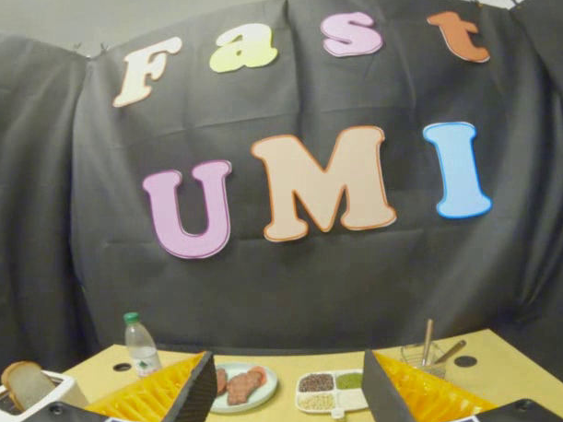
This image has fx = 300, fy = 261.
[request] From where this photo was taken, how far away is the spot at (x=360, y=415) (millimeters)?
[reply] 410 mm.
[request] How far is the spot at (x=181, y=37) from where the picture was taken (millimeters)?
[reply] 941 mm.
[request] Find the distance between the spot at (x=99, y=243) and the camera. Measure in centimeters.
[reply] 93.8 cm.
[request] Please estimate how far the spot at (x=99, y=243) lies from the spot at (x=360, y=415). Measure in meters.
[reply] 1.001 m.
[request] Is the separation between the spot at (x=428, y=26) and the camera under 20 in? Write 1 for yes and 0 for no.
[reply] 0
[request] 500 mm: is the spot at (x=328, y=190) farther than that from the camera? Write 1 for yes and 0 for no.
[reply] 1
